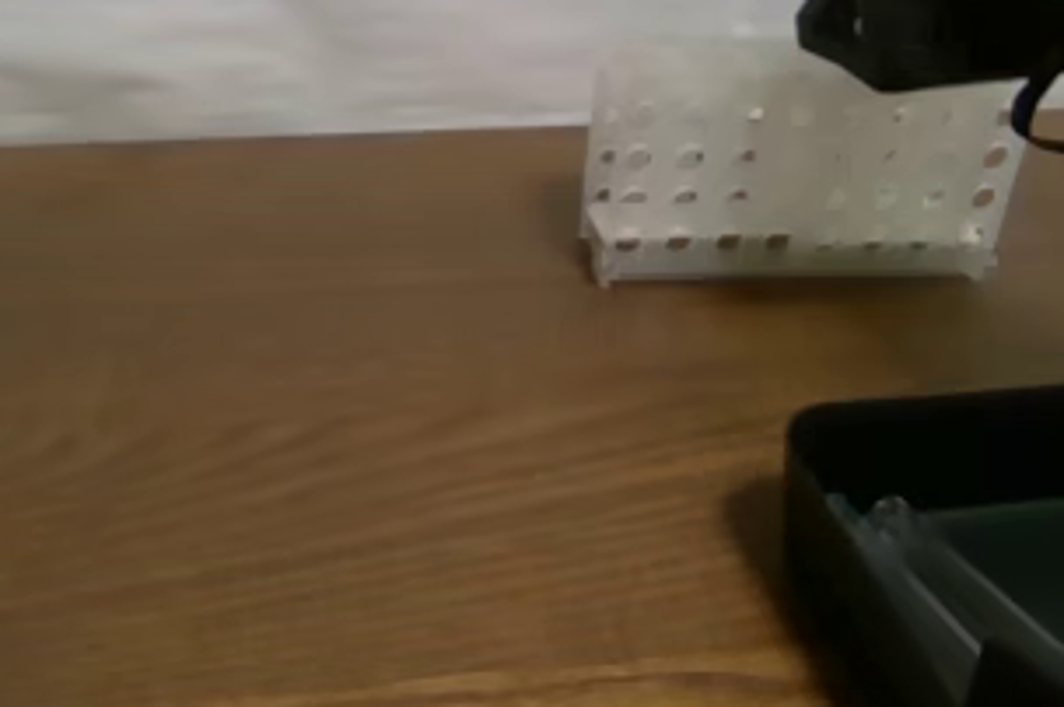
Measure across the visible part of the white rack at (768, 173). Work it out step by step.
Real span: about 18.5 cm
Edges: (589, 161), (1019, 157)
Apparent span = sqrt((1019 - 589)^2 + (161 - 157)^2) = 430 px
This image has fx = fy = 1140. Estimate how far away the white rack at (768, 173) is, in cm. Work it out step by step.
Distance from the camera = focal length * real span / apparent span = 1140 * 18.5 / 430 = 49.0 cm
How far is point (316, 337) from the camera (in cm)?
46.1
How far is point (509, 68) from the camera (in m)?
0.631
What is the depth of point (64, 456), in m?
0.395
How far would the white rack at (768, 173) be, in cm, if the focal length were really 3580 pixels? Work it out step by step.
Distance from the camera = focal length * real span / apparent span = 3580 * 18.5 / 430 = 154.0 cm
